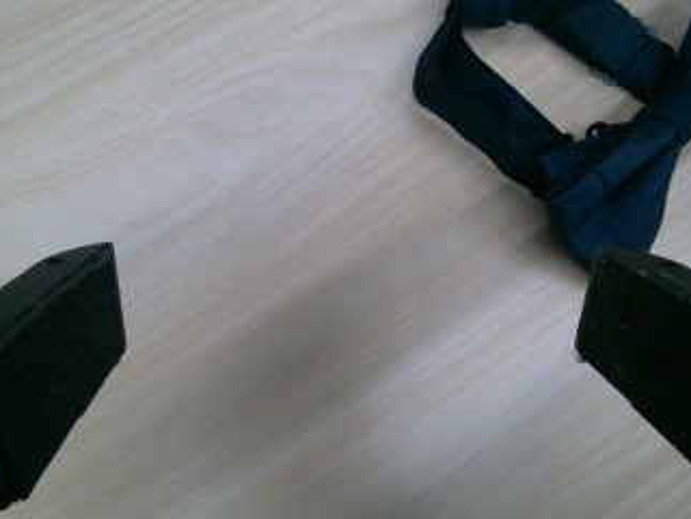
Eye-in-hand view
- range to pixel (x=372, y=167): 6.6 inches
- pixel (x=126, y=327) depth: 5.9 inches
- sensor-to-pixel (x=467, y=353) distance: 6.4 inches
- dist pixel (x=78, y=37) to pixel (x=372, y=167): 4.6 inches
